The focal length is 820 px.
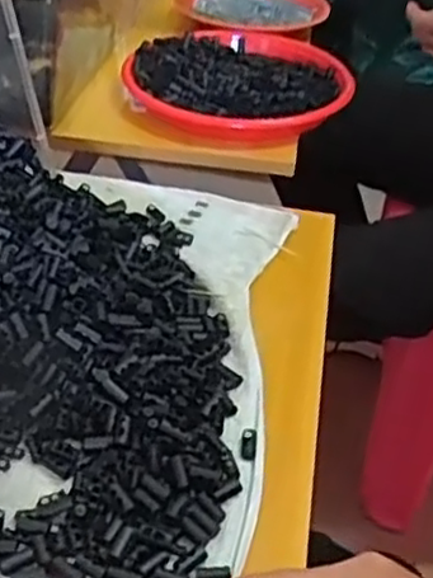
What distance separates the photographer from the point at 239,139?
797 mm

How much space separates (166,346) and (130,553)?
5.80 inches

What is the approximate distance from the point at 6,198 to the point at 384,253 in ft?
1.500

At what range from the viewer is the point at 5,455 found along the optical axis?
477 mm

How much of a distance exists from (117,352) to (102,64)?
0.535 meters

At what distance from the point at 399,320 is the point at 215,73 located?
329 millimetres

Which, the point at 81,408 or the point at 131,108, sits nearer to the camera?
the point at 81,408

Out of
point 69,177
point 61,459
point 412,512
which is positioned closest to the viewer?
point 61,459

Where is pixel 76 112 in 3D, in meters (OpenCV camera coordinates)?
(-0.142, -0.179, 0.834)

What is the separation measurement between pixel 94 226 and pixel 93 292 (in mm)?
85

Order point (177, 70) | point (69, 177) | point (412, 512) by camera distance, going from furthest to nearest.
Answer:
1. point (412, 512)
2. point (177, 70)
3. point (69, 177)

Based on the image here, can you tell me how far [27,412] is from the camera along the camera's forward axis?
1.614ft

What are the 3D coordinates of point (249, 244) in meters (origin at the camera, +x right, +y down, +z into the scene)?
(0.026, -0.036, 0.669)

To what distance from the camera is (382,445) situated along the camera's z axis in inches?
41.23

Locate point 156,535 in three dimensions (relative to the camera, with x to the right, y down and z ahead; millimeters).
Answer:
(-32, 131, 429)

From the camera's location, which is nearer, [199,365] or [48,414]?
[48,414]

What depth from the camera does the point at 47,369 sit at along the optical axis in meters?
0.506

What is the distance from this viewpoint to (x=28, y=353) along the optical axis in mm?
510

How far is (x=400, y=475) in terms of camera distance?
41.16 inches

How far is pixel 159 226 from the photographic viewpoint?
67.3 cm

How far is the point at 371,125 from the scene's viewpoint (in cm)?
107.5

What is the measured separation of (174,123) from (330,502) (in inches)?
21.47

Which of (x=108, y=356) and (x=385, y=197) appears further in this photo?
(x=385, y=197)
